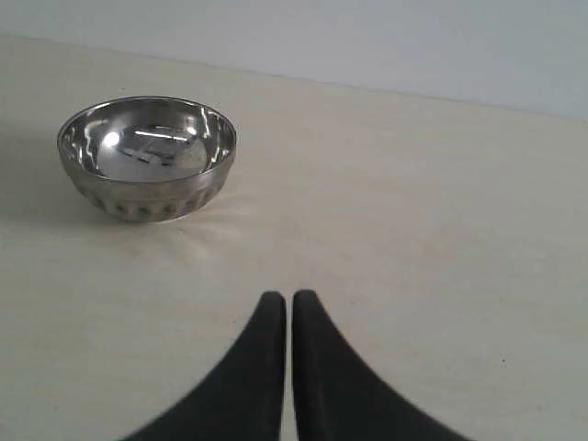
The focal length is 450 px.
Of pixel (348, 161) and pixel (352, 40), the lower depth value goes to pixel (348, 161).
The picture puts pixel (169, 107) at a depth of 0.408 metres.
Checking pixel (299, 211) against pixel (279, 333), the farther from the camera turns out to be pixel (299, 211).
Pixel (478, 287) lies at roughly 0.354 metres from the camera.
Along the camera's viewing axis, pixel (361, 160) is 0.487 metres out.
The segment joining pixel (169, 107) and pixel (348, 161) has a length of 0.191 metres.
